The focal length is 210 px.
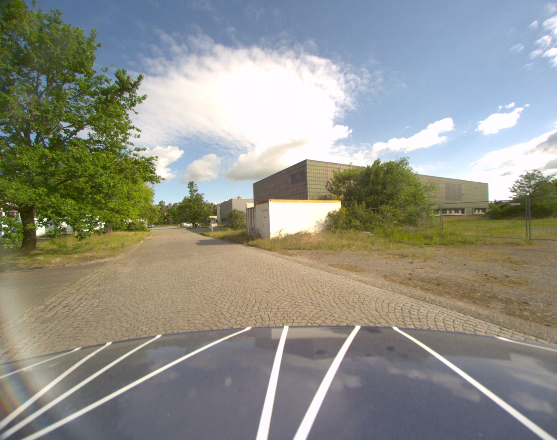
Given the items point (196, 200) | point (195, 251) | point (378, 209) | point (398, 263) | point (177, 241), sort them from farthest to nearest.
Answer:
1. point (196, 200)
2. point (177, 241)
3. point (378, 209)
4. point (195, 251)
5. point (398, 263)

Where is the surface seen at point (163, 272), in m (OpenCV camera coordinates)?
(-3.96, 1.83, 7.51)

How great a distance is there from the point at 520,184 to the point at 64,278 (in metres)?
55.4

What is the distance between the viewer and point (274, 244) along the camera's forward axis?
1205cm

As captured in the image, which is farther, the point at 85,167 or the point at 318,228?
the point at 318,228

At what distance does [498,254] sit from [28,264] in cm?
1833

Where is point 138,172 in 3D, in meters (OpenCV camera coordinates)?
(-8.24, -2.79, 12.87)

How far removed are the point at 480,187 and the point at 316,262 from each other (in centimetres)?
7790

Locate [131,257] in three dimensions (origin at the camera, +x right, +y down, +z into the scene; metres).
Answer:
(-7.93, 2.03, 11.83)

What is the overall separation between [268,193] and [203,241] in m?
28.5

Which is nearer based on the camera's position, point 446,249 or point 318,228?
point 446,249

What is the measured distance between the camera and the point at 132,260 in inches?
414

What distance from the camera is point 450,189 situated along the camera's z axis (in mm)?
51210

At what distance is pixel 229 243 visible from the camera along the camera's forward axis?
15.4m

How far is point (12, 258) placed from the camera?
32.2 ft

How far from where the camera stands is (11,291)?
595 cm

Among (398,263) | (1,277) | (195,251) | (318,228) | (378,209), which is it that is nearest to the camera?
(398,263)

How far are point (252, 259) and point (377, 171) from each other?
50.7 ft

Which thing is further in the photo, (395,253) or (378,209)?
(378,209)

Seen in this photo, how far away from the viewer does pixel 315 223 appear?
15194mm

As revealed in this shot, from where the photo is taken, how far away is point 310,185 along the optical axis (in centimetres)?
3213

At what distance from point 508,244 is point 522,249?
1090mm

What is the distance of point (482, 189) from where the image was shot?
196 feet
